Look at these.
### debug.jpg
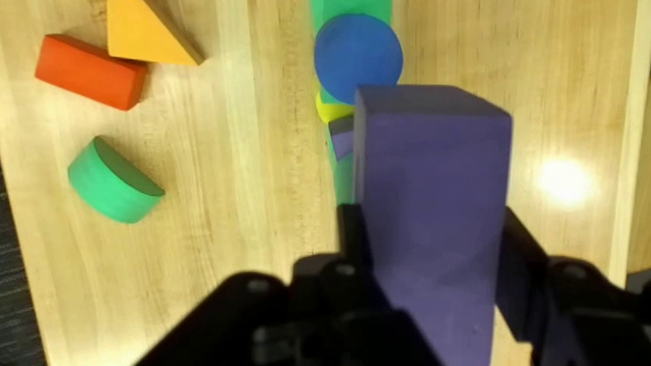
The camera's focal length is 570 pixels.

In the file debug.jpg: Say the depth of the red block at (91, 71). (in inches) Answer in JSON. {"estimate_in": 18.0}
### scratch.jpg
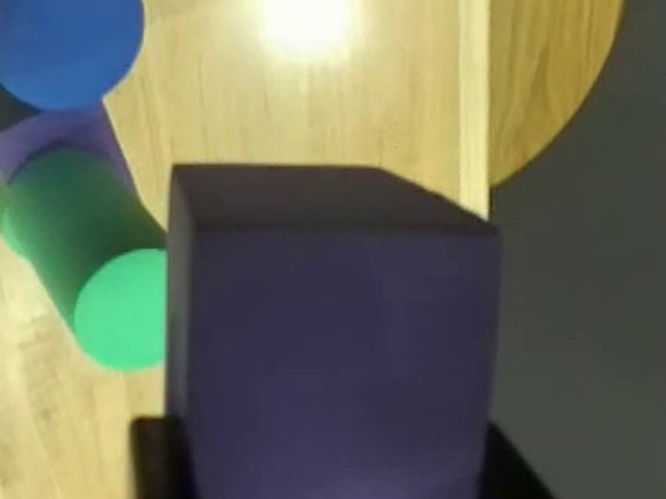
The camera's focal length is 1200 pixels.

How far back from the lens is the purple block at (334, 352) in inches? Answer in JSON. {"estimate_in": 6.2}
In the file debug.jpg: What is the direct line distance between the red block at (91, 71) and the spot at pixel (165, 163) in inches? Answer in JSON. {"estimate_in": 4.2}
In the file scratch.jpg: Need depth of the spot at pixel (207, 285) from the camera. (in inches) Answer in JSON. {"estimate_in": 6.0}
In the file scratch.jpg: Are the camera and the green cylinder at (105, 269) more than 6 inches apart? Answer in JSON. {"estimate": true}
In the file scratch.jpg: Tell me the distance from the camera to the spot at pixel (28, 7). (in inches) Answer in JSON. {"estimate_in": 10.4}
